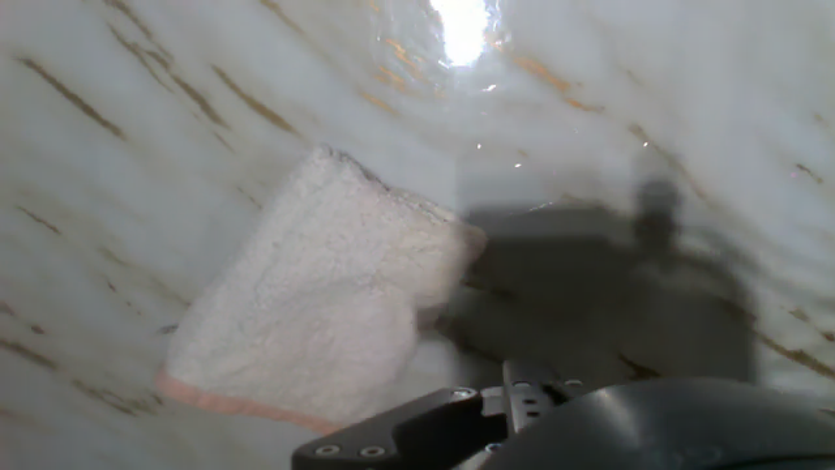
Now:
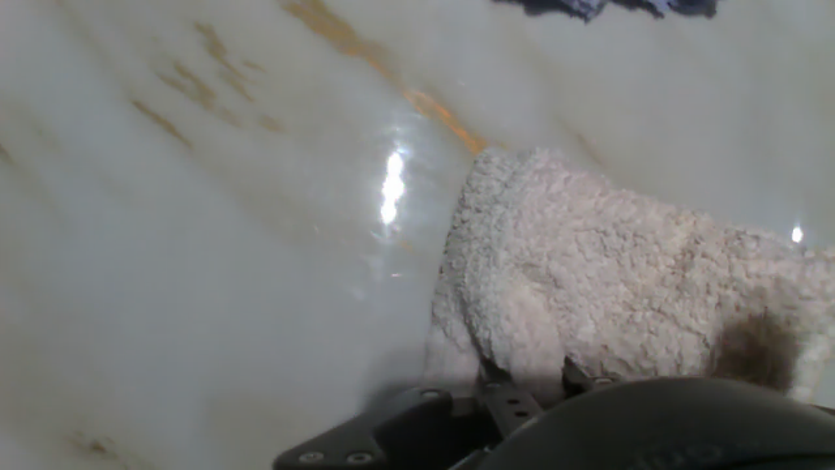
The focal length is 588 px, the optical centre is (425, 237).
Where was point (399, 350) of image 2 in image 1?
[528, 212]
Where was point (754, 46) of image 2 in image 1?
out of view
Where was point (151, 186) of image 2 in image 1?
[379, 139]
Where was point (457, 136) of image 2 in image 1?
[550, 81]
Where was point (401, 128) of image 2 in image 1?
[515, 82]
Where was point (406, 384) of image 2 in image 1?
[533, 230]
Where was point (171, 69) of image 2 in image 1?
[376, 68]
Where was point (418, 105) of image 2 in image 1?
[523, 65]
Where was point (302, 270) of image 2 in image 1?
[468, 175]
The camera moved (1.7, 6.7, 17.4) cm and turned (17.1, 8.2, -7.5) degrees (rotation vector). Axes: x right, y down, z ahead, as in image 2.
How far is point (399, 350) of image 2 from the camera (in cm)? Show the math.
Same point in image 1: (528, 212)
Lens distortion: small
Corrected for the turn = (528, 212) rotated by (-17.1, -8.2, 7.5) degrees = (435, 398)
Parallax in y = 398 − 350 = 48 px
Pixels from centre = 398 − 237 = 161 px
Depth = (focal length × move down − pixels from centre × move ahead) / parallax = (588 × 6.7 − 161 × 17.4) / 48 = (3939.6 − 2801.4) / 48 = 1138.2 / 48 = 23.7 cm
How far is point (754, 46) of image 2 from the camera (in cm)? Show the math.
Same point in image 1: out of view, so can't triangulate
Depth by eye ≈ 25.5 cm
